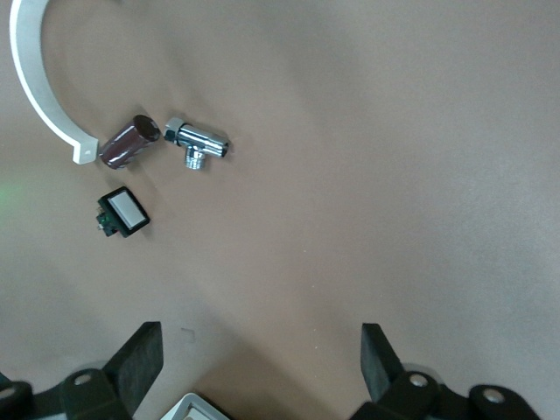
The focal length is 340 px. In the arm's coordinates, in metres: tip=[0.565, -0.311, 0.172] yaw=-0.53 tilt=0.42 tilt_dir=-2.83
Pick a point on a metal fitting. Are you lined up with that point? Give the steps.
Metal fitting: at (201, 143)
Going straight down, the gripper lands at: (324, 208)
Gap right in the picture ≈ -0.113 m
Gap up in the picture ≈ 0.062 m
Picture right, in the arm's axes = (cos(yaw), sin(yaw)) = (cos(-0.53), sin(-0.53)) = (0.863, -0.506)
Picture up, in the arm's axes = (-sin(yaw), cos(yaw)) = (0.506, 0.863)
Move = gap right × picture right + gap up × picture up = -0.113 × (0.863, -0.506) + 0.062 × (0.506, 0.863) = (-0.066, 0.111) m
Target = tip + move = (0.565, -0.311) + (-0.066, 0.111) = (0.499, -0.200) m
Distance to move = √((-0.066)² + 0.111²) = 0.129 m
Lined up (within 0.02 m)? 0.129 ≥ 0.02, so no
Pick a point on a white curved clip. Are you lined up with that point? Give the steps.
White curved clip: at (36, 87)
Going straight down, the gripper lands at: (324, 208)
Gap right in the picture ≈ -0.302 m
Gap up in the picture ≈ 0.112 m
Picture right, in the arm's axes = (cos(yaw), sin(yaw)) = (cos(-0.53), sin(-0.53)) = (0.863, -0.506)
Picture up, in the arm's axes = (-sin(yaw), cos(yaw)) = (0.506, 0.863)
Move = gap right × picture right + gap up × picture up = -0.302 × (0.863, -0.506) + 0.112 × (0.506, 0.863) = (-0.204, 0.249) m
Target = tip + move = (0.565, -0.311) + (-0.204, 0.249) = (0.361, -0.062) m
Distance to move = √((-0.204)² + 0.249²) = 0.322 m
Lined up (within 0.02 m)? 0.322 ≥ 0.02, so no
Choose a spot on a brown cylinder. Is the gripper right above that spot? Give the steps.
Brown cylinder: at (141, 133)
Going straight down, the gripper lands at: (324, 208)
Gap right in the picture ≈ -0.173 m
Gap up in the picture ≈ 0.070 m
Picture right, in the arm's axes = (cos(yaw), sin(yaw)) = (cos(-0.53), sin(-0.53)) = (0.863, -0.506)
Picture up, in the arm's axes = (-sin(yaw), cos(yaw)) = (0.506, 0.863)
Move = gap right × picture right + gap up × picture up = -0.173 × (0.863, -0.506) + 0.070 × (0.506, 0.863) = (-0.114, 0.148) m
Target = tip + move = (0.565, -0.311) + (-0.114, 0.148) = (0.451, -0.163) m
Distance to move = √((-0.114)² + 0.148²) = 0.187 m
Lined up (within 0.02 m)? 0.187 ≥ 0.02, so no
